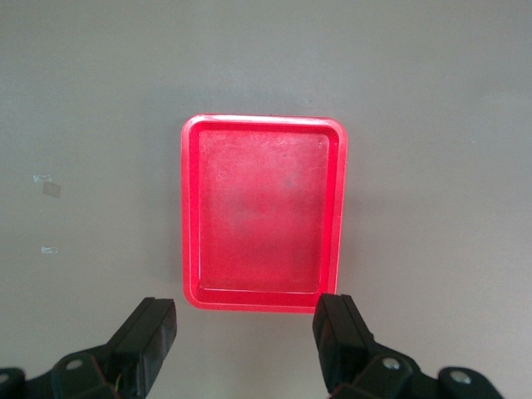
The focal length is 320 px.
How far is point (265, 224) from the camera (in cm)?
56.4
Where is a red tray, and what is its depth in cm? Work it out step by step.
Location: (263, 176)
Edges: (259, 310), (264, 116)
Apparent size = √((264 − 259)² + (310 − 116)²) = 194 px
Real size ≈ 33.1 cm
Depth = focal length × real size ÷ apparent size = 320 × 33.1 ÷ 194 = 54.6 cm
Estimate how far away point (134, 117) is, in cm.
54.1
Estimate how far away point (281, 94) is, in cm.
52.9
